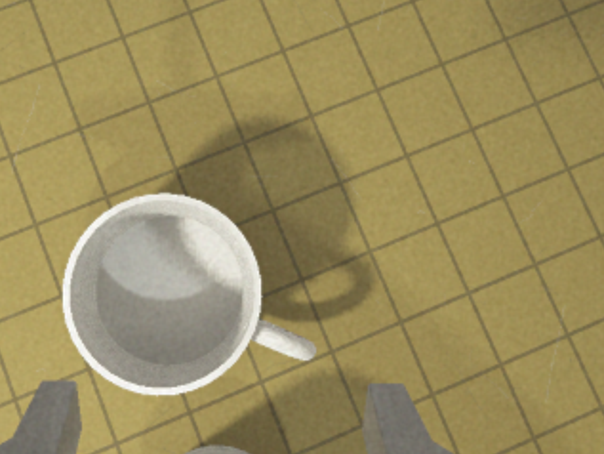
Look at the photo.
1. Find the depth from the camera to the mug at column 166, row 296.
38.9 centimetres
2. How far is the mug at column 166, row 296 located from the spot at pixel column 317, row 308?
8.8 centimetres
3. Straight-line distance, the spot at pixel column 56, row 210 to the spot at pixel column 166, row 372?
11.7 centimetres
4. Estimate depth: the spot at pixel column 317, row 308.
40.6 centimetres
